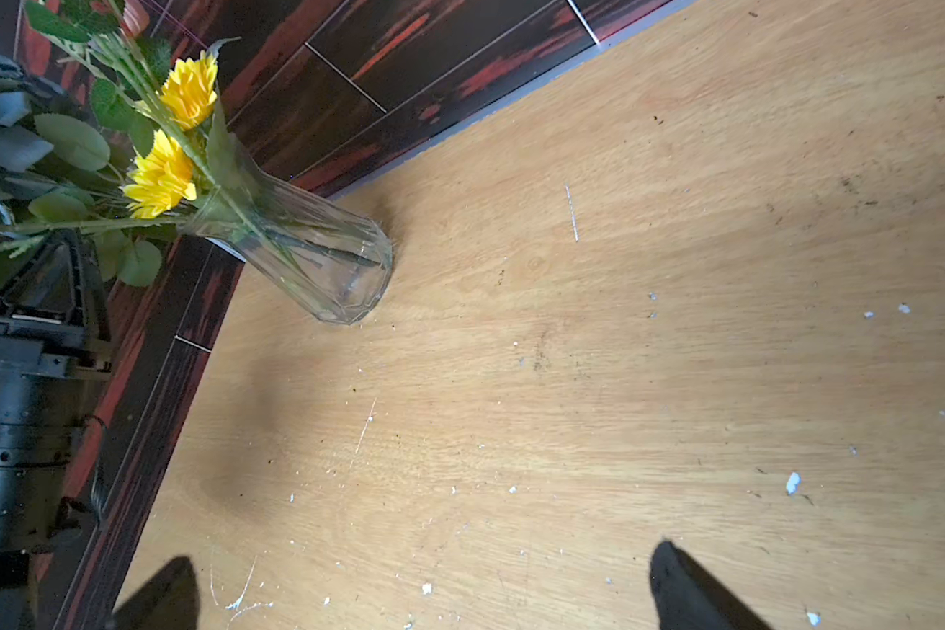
Prompt: by how far is the yellow sunflower at (163, 176) above or below the gripper axis in the wrist cam image
(in centimeters) Tell me briefly.
Response: Offset is 0.3 cm up.

Prompt: Is the target, the vase, left or right of where the fingers are? Tell me briefly.
Response: Left!

Prompt: Teleop check — nudging the hand 20 cm forward, would it still be short of the yellow sunflower at (163, 176)?
Response: yes

Prompt: From the jaws, how far left or right is the yellow sunflower at (163, 176) (centimeters)? Tell me briefly.
Response: 19.6 cm left, more or less.

